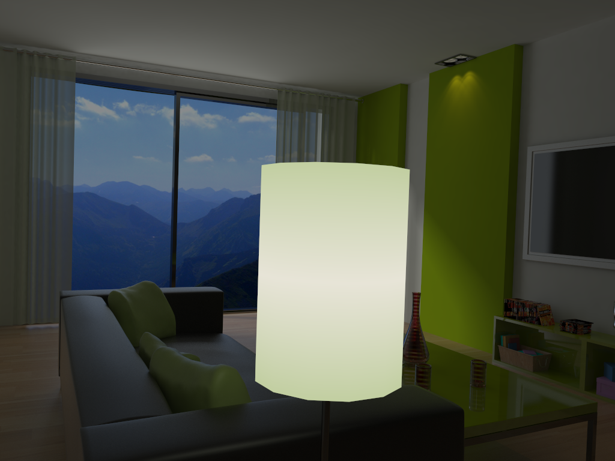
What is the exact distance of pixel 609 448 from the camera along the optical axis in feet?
9.03

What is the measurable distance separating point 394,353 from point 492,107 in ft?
13.7

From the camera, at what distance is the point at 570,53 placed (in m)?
4.08

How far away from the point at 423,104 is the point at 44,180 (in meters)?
3.88

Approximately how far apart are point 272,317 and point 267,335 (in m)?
0.04

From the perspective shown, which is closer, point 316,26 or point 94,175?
point 316,26

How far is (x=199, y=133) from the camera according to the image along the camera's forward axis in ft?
39.1

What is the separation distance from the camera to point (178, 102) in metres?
5.74

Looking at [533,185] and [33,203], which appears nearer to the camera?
[533,185]

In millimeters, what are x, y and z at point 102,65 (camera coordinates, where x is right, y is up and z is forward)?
(-2018, 1628, 5242)

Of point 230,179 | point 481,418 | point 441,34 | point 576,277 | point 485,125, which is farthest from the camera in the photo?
point 230,179

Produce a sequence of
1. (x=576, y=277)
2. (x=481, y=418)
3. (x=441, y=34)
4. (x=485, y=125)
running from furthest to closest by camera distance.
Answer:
(x=485, y=125)
(x=441, y=34)
(x=576, y=277)
(x=481, y=418)

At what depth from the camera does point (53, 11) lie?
13.3 ft

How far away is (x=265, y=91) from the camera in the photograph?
20.1ft

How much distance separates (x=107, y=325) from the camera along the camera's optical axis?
2415 millimetres

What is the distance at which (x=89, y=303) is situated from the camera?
2936 mm

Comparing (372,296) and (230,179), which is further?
(230,179)

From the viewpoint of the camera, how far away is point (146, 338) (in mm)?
2089

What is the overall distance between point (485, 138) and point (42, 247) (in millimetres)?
4223

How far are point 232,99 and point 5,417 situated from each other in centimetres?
407

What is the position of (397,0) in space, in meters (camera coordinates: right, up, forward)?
(0.61, 1.57, 3.63)

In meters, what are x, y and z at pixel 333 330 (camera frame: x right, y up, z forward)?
(0.04, -0.17, 0.88)

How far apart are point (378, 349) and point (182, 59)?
16.0ft
